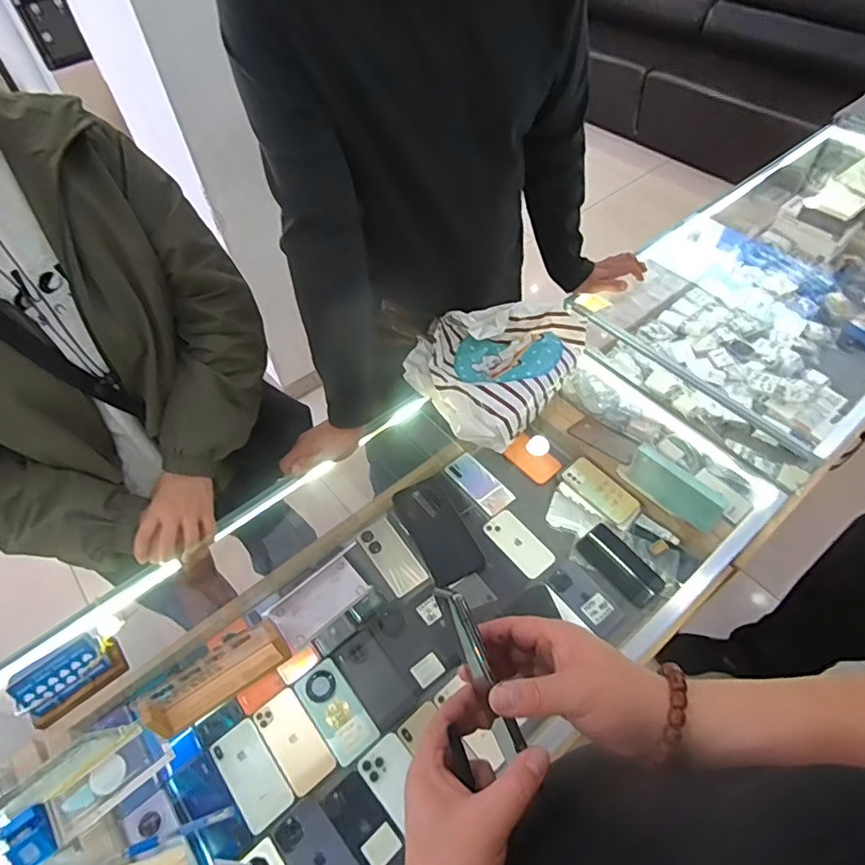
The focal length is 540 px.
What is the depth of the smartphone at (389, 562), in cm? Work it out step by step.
Opposite edges: (370, 525), (415, 589)
Real size across the line of sight: about 15.7 cm
Size in the image = sqrt((415 - 370)^2 + (589 - 525)^2) = 78 px
Depth = focal length * real size / size in the image = 540 * 15.7 / 78 = 108.7 cm
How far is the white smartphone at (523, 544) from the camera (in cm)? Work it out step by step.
Opposite edges: (493, 517), (546, 571)
Real size across the line of sight: about 15.3 cm
Size in the image = sqrt((546 - 493)^2 + (571 - 517)^2) = 76 px
Depth = focal length * real size / size in the image = 540 * 15.3 / 76 = 108.7 cm
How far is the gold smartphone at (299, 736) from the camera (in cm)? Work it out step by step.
Opposite edges: (269, 700), (318, 783)
Real size across the line of sight: about 16.1 cm
Size in the image = sqrt((318 - 269)^2 + (783 - 700)^2) = 96 px
Depth = focal length * real size / size in the image = 540 * 16.1 / 96 = 90.6 cm
